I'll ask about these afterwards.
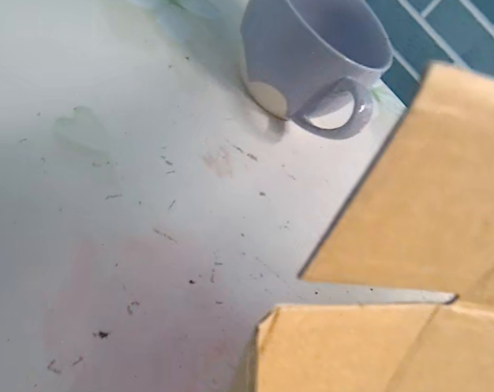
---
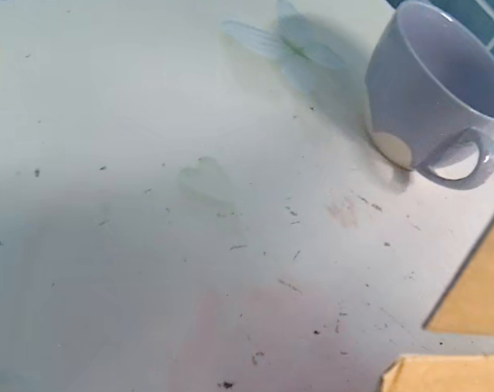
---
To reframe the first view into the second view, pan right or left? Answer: left
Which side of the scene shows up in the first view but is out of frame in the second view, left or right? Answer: right
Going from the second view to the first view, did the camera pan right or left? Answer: right
